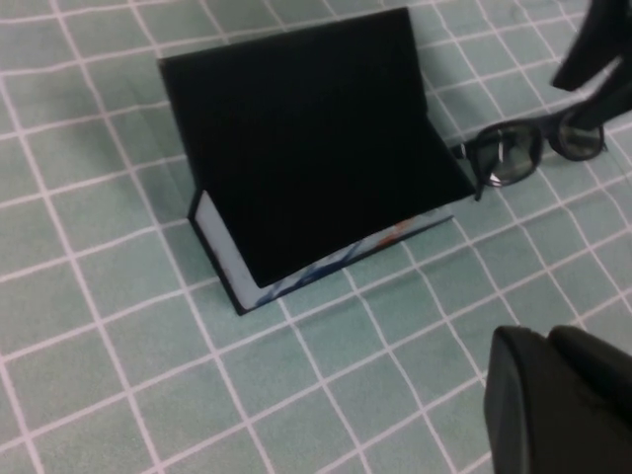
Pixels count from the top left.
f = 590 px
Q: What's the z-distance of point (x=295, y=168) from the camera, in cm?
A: 32.8 cm
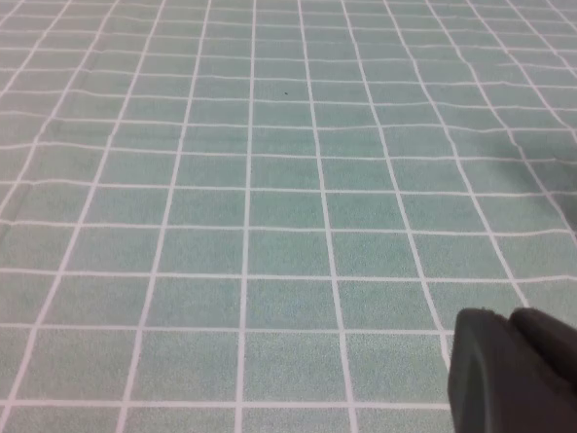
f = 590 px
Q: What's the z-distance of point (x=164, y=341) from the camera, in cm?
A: 27.3 cm
